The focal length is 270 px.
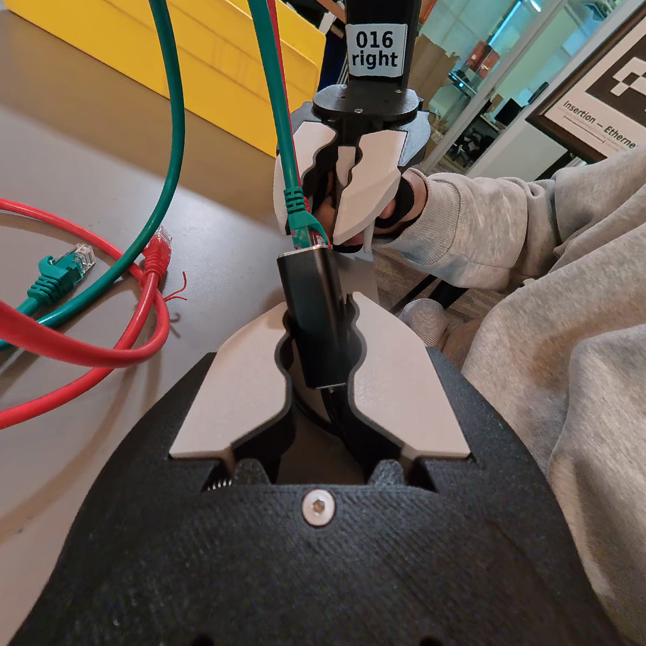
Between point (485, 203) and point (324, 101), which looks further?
point (485, 203)

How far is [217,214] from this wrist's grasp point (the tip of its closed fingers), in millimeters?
152

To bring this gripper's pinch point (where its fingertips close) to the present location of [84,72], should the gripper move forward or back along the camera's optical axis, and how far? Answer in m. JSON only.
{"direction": "forward", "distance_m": 0.107}

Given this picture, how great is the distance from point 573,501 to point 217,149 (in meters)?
0.45

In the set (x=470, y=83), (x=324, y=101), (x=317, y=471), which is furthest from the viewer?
(x=470, y=83)

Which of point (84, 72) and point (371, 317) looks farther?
point (84, 72)

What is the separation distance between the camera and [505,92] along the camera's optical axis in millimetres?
3431

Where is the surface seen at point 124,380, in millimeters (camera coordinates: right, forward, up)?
(-99, 135, -29)

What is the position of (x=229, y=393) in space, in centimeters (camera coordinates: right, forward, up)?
(-2.7, 7.8, -2.0)

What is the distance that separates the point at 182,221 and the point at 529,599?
9.85 inches

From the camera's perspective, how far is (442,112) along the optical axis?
3.97 m

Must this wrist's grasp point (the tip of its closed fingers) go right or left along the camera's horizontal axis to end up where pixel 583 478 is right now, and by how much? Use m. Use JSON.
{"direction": "right", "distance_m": 0.193}

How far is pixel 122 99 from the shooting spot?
0.26 metres

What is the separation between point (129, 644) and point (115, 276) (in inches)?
6.39

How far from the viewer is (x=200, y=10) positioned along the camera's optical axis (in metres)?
0.23

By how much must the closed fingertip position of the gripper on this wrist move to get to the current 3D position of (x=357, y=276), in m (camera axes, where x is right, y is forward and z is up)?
(0.037, 0.139, 0.039)

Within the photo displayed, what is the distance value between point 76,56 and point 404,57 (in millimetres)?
308

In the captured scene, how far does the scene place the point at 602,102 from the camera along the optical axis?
0.56 meters

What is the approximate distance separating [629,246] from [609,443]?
0.16 m

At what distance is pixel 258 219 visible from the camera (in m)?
0.26

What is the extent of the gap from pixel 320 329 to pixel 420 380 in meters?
0.04

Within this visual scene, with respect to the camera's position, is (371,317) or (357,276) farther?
(357,276)

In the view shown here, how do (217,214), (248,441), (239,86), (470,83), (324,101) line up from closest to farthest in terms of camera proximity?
1. (248,441)
2. (324,101)
3. (217,214)
4. (239,86)
5. (470,83)

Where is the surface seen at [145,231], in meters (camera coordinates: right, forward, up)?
(-0.105, 0.160, 0.054)

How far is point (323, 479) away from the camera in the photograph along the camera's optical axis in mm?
155

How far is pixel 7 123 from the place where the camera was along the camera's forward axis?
0.18 metres

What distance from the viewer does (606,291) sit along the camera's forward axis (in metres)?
0.23
